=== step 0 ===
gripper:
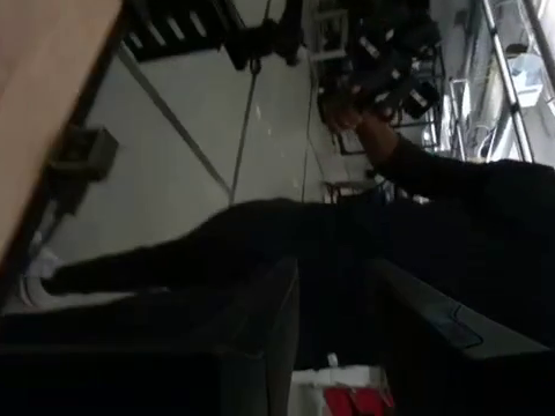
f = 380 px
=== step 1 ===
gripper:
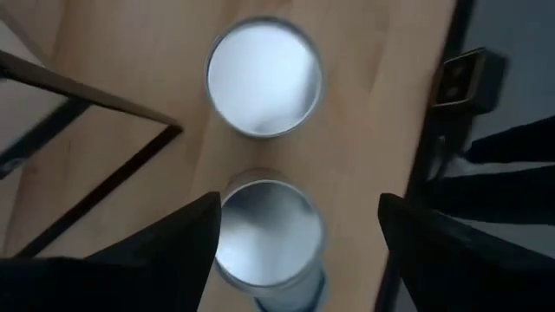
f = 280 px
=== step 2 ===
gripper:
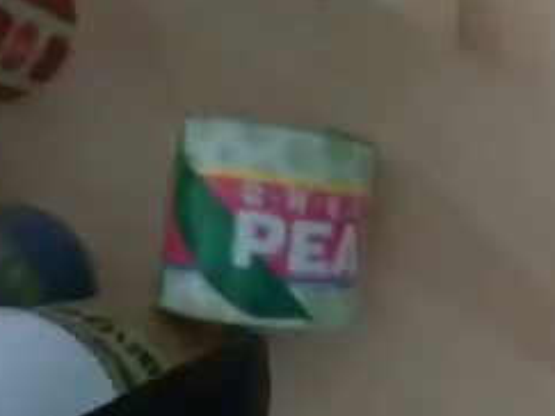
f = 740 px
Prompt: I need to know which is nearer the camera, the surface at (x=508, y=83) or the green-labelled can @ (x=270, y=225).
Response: I'd say the green-labelled can @ (x=270, y=225).

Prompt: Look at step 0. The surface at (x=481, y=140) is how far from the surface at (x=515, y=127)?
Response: roughly 0.78 m

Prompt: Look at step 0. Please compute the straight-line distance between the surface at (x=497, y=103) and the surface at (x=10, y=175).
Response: That's roughly 4.56 m.

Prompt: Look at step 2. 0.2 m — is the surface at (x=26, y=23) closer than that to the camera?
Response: no

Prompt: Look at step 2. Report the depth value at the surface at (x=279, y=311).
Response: Roughly 0.21 m from the viewpoint.

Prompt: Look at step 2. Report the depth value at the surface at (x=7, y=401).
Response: It's 0.19 m away.

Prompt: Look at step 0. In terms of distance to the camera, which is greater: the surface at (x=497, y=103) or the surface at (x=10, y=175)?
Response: I think the surface at (x=497, y=103).

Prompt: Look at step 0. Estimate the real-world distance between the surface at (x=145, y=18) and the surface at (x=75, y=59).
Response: It comes to 0.15 m.

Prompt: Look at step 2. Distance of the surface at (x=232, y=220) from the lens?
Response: Around 0.21 m.

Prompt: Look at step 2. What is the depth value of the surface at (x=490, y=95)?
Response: Roughly 0.26 m.

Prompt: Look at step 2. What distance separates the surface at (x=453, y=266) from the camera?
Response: 0.26 m.

